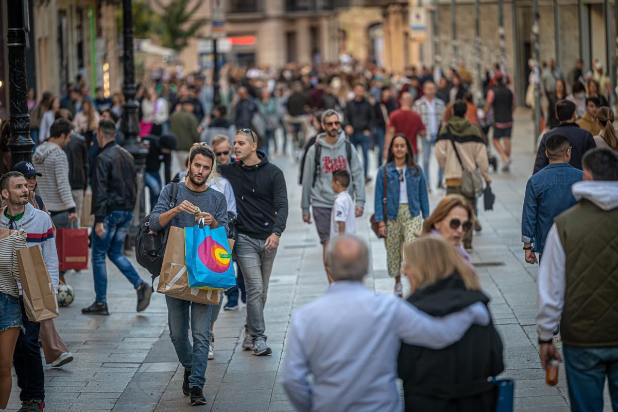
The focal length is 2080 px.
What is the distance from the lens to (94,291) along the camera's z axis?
22.6 m

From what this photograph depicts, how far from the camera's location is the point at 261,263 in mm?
17359

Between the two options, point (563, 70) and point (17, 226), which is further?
point (563, 70)

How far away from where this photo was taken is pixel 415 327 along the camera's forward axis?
879 centimetres

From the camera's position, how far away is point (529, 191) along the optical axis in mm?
15578

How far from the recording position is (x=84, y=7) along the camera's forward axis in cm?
6687

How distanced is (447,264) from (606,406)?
4.55m

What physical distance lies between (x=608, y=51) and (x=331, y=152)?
22930 mm

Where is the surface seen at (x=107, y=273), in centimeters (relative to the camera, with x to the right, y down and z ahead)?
(-244, 82, 2519)

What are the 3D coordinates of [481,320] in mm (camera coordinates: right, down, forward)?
(752, 498, 9055)

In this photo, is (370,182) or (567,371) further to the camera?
(370,182)

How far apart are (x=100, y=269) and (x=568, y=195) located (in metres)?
6.71

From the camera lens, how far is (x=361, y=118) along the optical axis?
3862 centimetres

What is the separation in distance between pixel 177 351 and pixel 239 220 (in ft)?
8.53

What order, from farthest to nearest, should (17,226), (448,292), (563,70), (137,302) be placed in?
(563,70)
(137,302)
(17,226)
(448,292)

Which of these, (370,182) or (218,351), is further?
(370,182)

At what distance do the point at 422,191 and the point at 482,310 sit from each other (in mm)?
11435

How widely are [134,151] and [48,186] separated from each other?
6731 millimetres

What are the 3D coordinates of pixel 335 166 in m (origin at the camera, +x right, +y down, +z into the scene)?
(0.27, -0.40, 21.25)

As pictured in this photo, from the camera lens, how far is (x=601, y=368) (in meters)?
10.3

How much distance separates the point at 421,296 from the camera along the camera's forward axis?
29.8 ft

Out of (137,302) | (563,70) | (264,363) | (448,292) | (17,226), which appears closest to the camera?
(448,292)

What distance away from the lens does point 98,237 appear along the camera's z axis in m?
20.6
